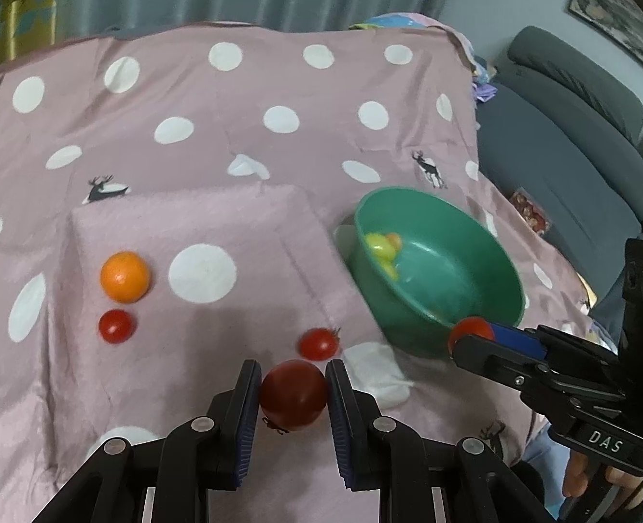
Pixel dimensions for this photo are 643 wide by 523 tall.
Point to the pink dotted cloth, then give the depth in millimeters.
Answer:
(201, 131), 443 millimeters

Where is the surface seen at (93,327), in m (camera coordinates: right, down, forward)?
(-0.199, 0.054, 0.200)

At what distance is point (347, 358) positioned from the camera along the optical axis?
0.239 meters

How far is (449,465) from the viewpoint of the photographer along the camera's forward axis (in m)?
0.062

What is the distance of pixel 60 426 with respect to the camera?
0.126 m

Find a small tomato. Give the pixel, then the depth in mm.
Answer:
(117, 326), 192 mm

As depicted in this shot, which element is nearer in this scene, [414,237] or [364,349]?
[364,349]

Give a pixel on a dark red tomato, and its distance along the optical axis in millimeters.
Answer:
(293, 395), 99 millimeters

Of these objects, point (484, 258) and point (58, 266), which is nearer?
point (58, 266)

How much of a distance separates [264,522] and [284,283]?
0.210 meters

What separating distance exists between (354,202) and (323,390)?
35.3 centimetres

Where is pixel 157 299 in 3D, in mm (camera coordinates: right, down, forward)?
(-150, 33, 241)

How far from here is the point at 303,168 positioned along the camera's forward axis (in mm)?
451

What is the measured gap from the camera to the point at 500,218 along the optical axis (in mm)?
646

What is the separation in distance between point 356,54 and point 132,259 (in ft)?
2.091

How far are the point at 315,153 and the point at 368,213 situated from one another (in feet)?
0.755

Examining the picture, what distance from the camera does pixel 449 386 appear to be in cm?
24.5

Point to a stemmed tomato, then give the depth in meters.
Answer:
(319,343), 0.234 meters

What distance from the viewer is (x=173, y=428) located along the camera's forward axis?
0.173 m

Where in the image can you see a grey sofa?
[587,155]

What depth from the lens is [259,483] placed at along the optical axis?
0.148 m

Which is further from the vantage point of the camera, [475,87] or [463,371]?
[475,87]
